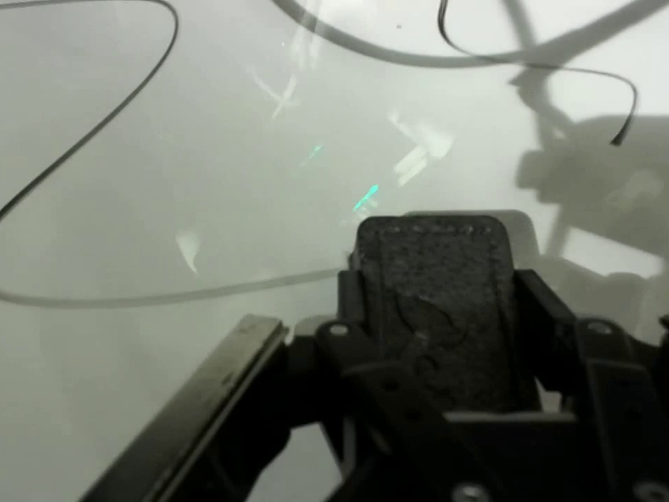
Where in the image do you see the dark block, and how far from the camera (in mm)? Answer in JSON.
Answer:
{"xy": [436, 255], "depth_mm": 157}

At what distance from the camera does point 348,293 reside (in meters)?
0.143

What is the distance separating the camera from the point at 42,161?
0.203 meters

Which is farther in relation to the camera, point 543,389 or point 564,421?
point 543,389

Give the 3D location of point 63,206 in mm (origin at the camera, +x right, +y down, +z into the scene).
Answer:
(-100, -17, 193)

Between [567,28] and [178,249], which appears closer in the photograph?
[178,249]

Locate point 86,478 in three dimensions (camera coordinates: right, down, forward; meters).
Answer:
(-0.071, 0.066, 0.150)

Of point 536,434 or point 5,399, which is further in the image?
point 5,399

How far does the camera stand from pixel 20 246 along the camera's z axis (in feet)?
0.605

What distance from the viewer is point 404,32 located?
10.06 inches

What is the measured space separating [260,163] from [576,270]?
0.432 feet

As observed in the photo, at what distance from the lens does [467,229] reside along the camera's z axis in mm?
161

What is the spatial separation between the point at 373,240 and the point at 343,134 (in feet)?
0.254

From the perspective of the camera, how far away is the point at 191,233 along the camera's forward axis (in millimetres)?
191

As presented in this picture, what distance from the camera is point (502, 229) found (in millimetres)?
161

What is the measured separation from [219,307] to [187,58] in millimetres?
125

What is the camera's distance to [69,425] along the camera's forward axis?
156 mm

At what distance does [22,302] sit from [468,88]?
0.203 m
